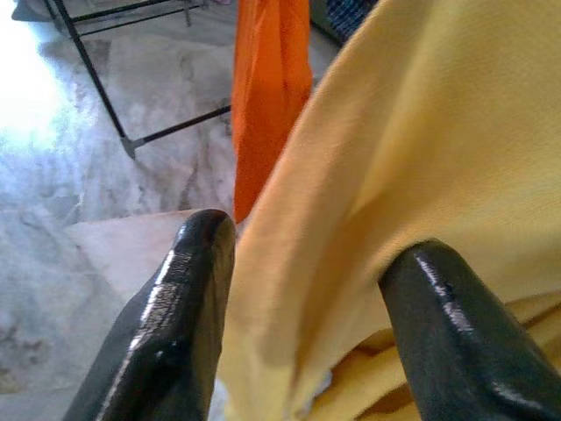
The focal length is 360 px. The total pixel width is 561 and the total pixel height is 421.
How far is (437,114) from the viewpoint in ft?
0.263

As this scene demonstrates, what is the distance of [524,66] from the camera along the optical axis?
0.071 meters

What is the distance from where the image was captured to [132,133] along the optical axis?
1046mm

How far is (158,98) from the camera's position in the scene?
113.7 cm

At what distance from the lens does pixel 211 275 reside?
69 mm

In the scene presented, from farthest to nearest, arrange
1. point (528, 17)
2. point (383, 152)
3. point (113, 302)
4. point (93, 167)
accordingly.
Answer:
point (93, 167)
point (113, 302)
point (383, 152)
point (528, 17)

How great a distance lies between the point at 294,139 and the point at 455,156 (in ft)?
0.126

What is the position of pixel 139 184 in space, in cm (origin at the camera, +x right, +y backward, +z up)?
(-38.4, -94.8, 6.8)

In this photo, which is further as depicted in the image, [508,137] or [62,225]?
[62,225]

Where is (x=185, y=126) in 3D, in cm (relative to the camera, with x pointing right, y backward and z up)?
(-28.9, -104.9, 24.7)

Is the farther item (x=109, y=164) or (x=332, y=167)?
(x=109, y=164)

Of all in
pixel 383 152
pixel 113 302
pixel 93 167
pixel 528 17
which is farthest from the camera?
pixel 93 167

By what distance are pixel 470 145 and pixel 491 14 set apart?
0.027m

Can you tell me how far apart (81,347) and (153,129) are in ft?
2.059

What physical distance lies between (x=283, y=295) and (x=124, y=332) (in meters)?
0.055

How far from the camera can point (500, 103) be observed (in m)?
0.076

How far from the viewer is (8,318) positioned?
731mm

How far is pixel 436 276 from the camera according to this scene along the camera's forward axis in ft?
0.243

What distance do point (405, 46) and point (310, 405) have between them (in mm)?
119

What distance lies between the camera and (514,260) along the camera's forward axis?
3.68 inches

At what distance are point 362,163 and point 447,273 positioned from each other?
1.22 inches

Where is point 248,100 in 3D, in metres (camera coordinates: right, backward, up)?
(-0.048, -0.489, 0.151)

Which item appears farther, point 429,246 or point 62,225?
point 62,225
